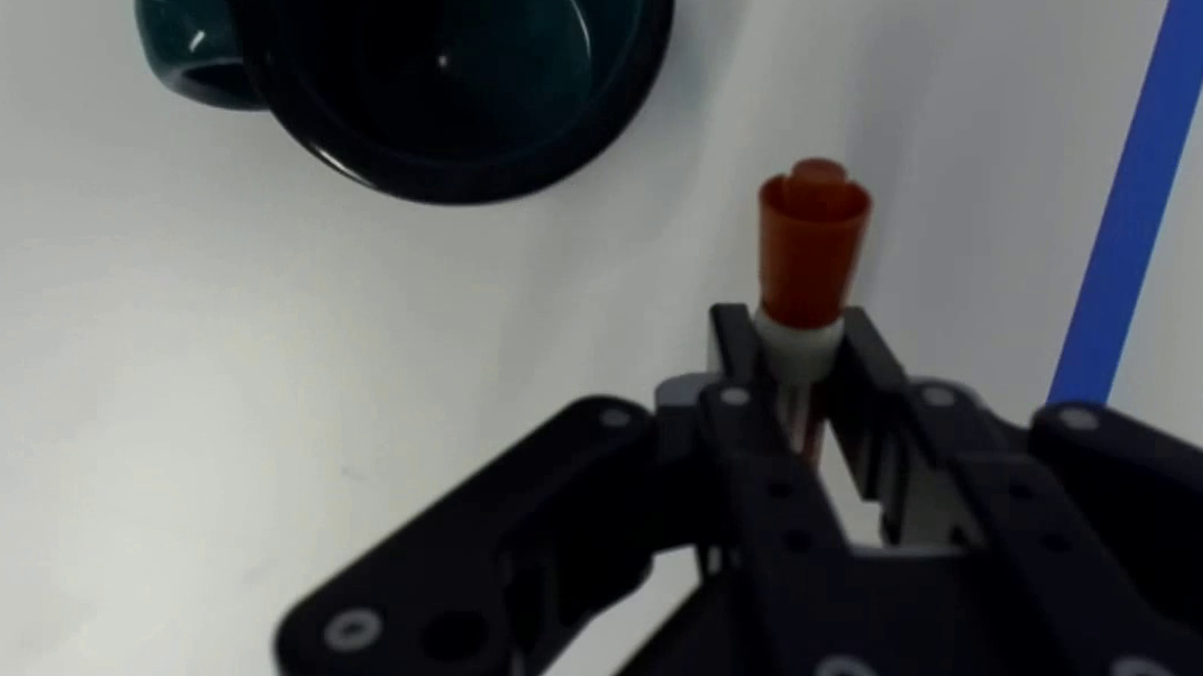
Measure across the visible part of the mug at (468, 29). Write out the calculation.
Physical span ≈ 12.7 cm
Edge pixels: (139, 29), (669, 29)
Apparent span = 669 - 139 = 530 px
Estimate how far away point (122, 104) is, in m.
0.266
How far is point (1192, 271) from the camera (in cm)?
32.1
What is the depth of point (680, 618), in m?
0.088
